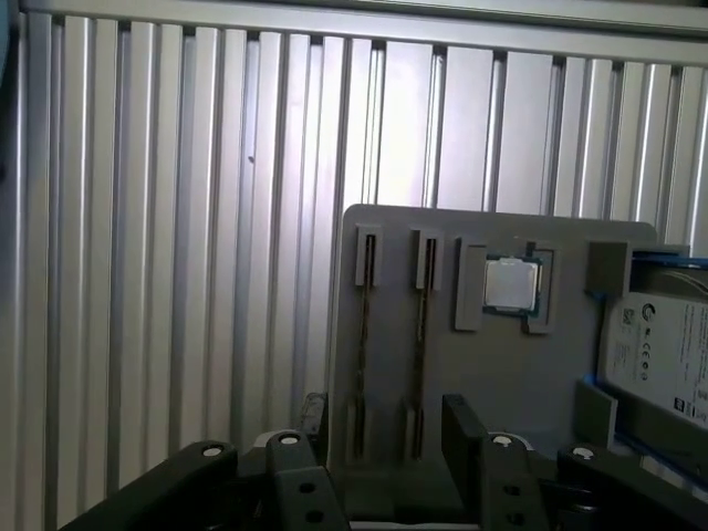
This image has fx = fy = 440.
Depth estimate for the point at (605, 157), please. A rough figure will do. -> Depth: 29 cm.
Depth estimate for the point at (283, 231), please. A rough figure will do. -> Depth: 28 cm.
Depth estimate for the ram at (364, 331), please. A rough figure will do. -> Depth: 27 cm.
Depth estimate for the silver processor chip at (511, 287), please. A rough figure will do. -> Depth: 27 cm.
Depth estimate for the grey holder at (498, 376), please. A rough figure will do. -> Depth: 28 cm.
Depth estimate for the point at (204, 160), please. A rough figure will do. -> Depth: 28 cm.
